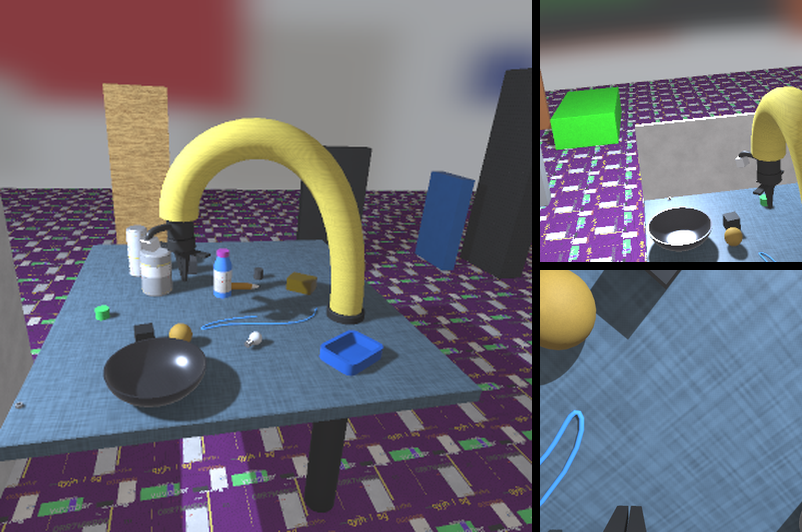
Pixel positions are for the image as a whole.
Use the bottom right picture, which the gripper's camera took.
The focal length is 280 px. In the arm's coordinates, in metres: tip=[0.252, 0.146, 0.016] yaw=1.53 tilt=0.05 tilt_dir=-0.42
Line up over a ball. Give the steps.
Ball: pixel (553, 308)
Spot straight below the gripper: (646, 417)
Offset right in the image ≈ -0.044 m
Offset up in the image ≈ 0.074 m
Image right, in the arm's axes = (cos(yaw), sin(yaw)) = (cos(1.53), sin(1.53)) = (0.041, 0.999)
Image up, in the arm's axes = (-sin(yaw), cos(yaw)) = (-0.999, 0.041)
Move = offset right × image right + offset up × image up = -0.044 × (0.041, 0.999) + 0.074 × (-0.999, 0.041) = (-0.076, -0.041) m
Goal = tip + move = (0.252, 0.146) + (-0.076, -0.041) = (0.176, 0.105) m
Distance to move = √((-0.076)² + (-0.041)²) = 0.086 m
Lined up before moving (within 0.02 m)? 0.086 ≥ 0.02, so no
